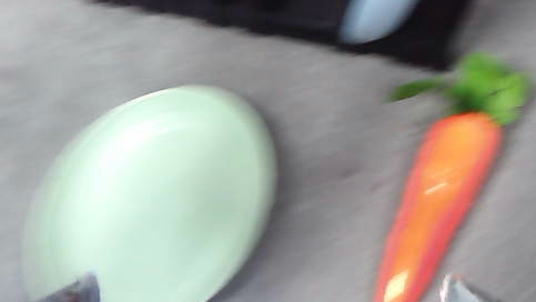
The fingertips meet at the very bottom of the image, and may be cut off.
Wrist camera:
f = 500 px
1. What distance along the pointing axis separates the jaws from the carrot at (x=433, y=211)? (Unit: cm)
16 cm.
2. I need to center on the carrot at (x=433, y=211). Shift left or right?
Right.
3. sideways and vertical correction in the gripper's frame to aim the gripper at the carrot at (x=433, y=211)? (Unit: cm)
Right by 9 cm / down by 5 cm.
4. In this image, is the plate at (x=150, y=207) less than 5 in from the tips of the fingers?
No.
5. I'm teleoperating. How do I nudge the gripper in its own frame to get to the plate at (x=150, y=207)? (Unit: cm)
Left by 10 cm / down by 9 cm / forward by 26 cm.
